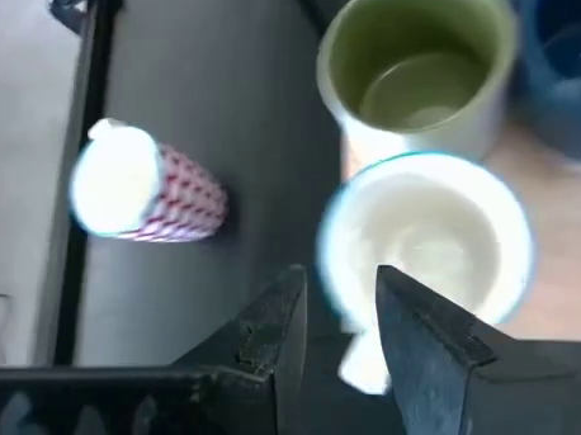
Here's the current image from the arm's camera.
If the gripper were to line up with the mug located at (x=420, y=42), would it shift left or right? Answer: right
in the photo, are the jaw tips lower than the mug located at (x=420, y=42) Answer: yes
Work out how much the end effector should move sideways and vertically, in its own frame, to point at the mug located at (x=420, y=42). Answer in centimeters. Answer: 7.0 to the right, 6.8 up
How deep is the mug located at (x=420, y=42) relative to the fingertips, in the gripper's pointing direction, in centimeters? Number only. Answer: 21.1
